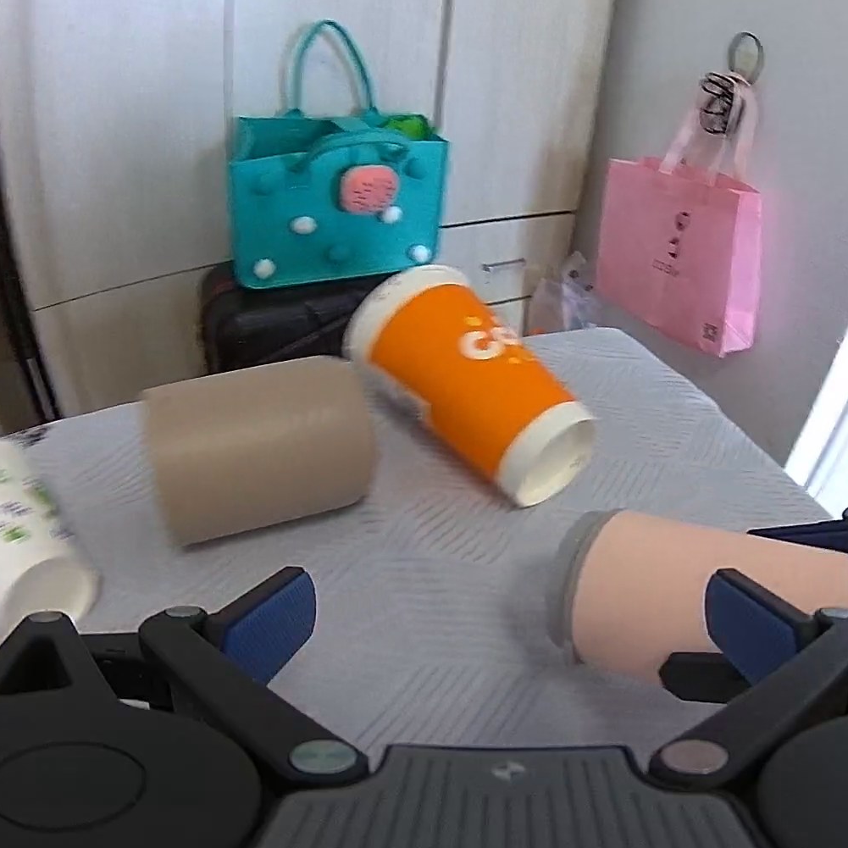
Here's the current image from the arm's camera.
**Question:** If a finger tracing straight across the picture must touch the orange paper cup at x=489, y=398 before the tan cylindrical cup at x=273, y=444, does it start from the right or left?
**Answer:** right

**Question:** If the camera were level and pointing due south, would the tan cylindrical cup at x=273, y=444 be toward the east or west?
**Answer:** east

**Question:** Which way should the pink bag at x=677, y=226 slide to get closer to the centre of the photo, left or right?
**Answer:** left

